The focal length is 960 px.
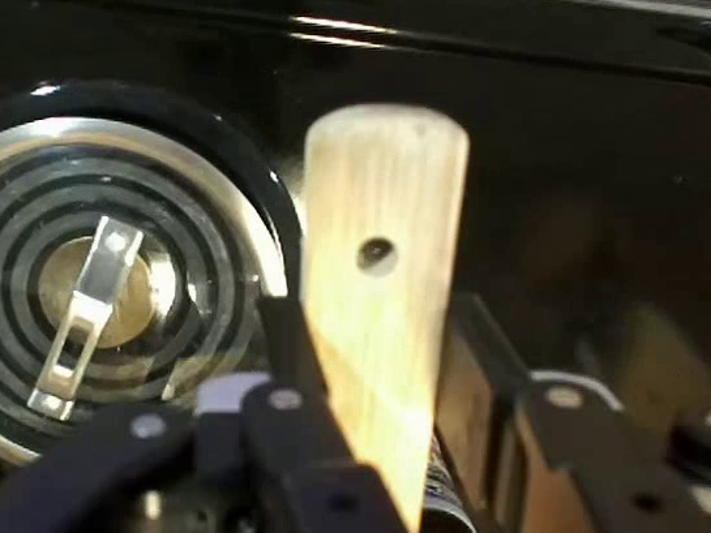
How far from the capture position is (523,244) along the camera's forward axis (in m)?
0.448

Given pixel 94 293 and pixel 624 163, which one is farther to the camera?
pixel 624 163

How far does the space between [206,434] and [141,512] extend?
0.043 ft

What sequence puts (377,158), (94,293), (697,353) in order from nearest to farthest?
(377,158) → (94,293) → (697,353)

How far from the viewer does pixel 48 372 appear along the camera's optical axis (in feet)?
1.238

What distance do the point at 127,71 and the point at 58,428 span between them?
0.543ft

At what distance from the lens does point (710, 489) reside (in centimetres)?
10.9

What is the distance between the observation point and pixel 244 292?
16.55 inches

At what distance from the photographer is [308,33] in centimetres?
40.0

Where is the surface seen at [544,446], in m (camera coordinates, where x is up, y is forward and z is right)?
(-0.023, 0.129, 0.024)

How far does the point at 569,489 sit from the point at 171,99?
31.5 cm

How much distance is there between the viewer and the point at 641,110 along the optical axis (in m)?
0.434

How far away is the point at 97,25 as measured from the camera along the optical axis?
38.6cm

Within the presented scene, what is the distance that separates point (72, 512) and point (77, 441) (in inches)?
0.52

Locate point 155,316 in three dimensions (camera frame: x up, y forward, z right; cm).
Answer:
(-2.2, 42.0, -8.9)

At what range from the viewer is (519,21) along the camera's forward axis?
40.9 centimetres

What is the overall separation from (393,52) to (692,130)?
13.5 centimetres

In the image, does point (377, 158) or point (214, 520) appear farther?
point (377, 158)

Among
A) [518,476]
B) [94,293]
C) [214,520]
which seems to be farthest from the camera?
[94,293]

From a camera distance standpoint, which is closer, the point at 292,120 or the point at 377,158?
the point at 377,158

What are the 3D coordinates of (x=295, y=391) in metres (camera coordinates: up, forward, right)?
(-0.018, 0.134, -0.009)

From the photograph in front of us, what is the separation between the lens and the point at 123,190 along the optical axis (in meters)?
0.400

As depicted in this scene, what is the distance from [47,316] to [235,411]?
1.016ft
